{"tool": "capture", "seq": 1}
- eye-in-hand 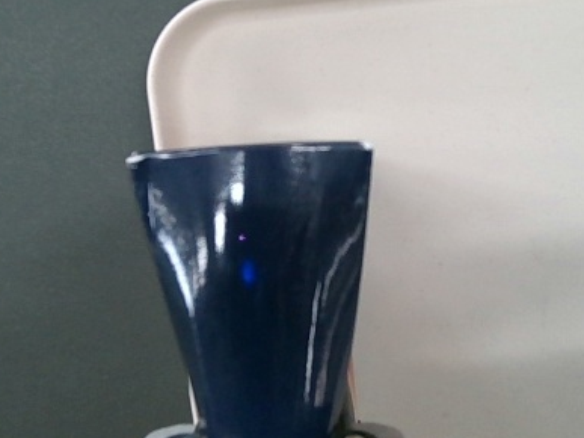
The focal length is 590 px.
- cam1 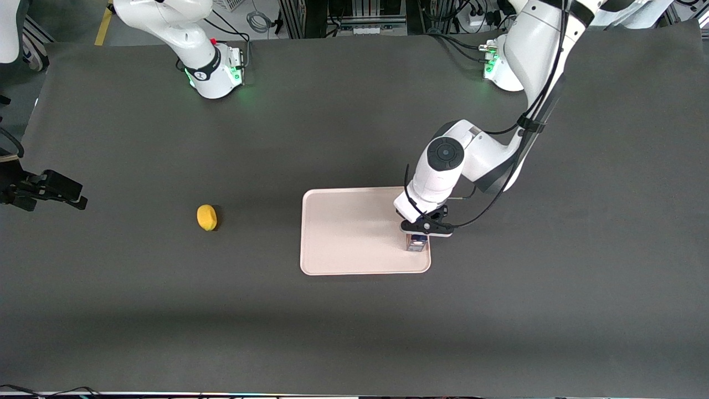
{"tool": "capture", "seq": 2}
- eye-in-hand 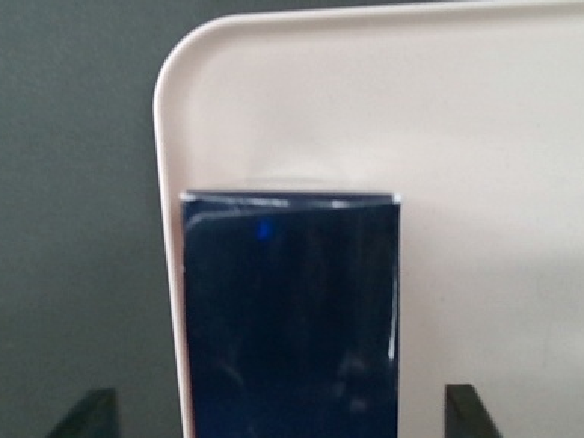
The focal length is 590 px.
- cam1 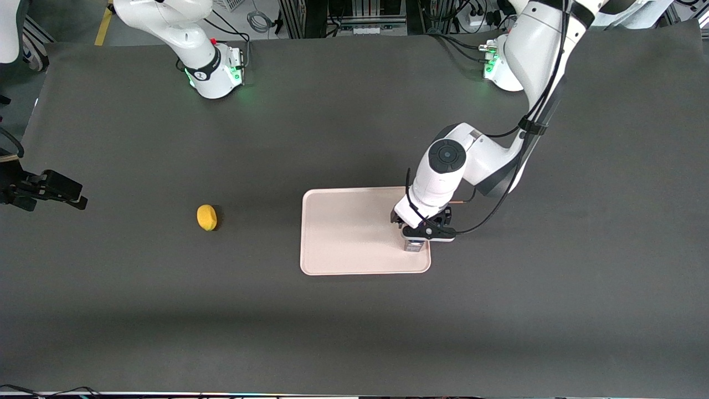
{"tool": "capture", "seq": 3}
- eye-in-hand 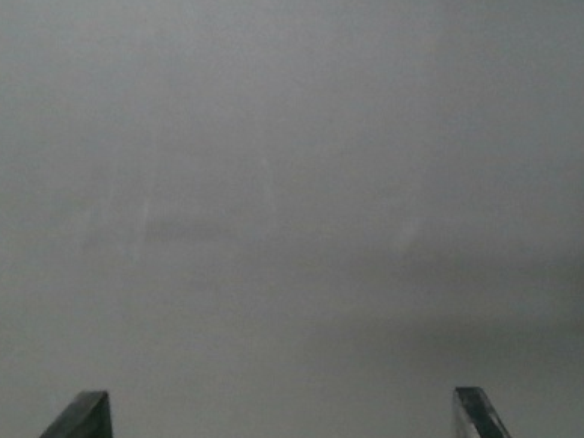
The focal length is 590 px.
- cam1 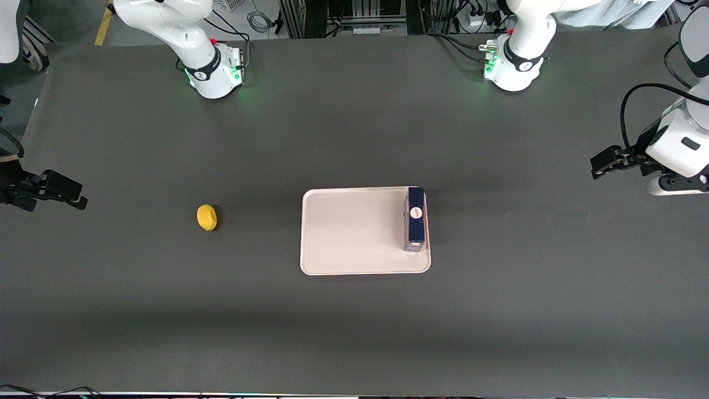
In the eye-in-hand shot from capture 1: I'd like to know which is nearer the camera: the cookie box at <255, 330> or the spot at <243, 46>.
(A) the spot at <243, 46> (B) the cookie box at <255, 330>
(B)

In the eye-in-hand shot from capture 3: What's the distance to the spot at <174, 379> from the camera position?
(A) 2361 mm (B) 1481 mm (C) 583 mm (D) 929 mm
(C)

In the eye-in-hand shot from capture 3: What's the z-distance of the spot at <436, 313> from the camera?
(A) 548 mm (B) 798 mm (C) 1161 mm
(A)

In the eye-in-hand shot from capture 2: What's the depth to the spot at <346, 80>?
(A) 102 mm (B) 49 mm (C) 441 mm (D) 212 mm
(D)

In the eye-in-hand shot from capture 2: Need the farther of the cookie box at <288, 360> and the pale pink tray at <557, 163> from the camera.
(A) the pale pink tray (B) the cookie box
(A)

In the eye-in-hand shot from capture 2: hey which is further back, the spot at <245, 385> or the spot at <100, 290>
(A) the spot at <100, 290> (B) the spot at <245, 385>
(A)

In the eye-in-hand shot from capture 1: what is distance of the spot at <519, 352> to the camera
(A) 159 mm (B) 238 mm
(B)

